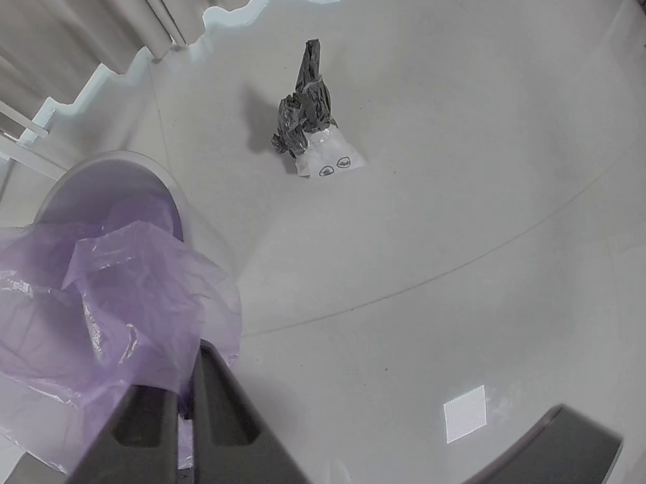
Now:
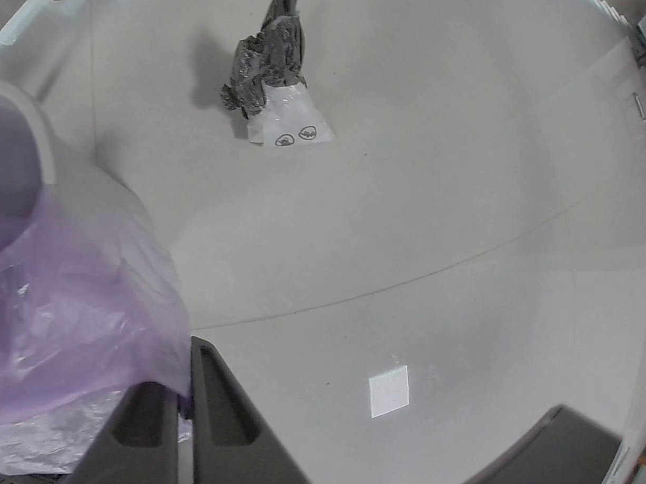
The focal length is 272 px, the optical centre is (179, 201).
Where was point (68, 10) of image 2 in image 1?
[130, 81]
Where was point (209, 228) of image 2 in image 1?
[274, 248]
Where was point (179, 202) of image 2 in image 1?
[248, 230]
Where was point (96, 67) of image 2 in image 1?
[164, 128]
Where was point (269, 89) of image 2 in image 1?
[308, 135]
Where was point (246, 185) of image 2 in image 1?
[300, 210]
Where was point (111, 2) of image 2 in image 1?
[167, 71]
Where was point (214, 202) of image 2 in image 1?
[276, 227]
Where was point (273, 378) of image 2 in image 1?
[339, 368]
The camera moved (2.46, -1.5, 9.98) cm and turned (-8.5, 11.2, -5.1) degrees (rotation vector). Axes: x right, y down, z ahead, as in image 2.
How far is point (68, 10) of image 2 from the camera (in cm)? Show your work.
Same point in image 1: (130, 81)
Lens distortion: too large to triangulate
Estimated depth: about 51.7 cm
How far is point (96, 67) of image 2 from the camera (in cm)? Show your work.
Same point in image 1: (164, 128)
Lens distortion: too large to triangulate
Estimated depth: about 45.4 cm
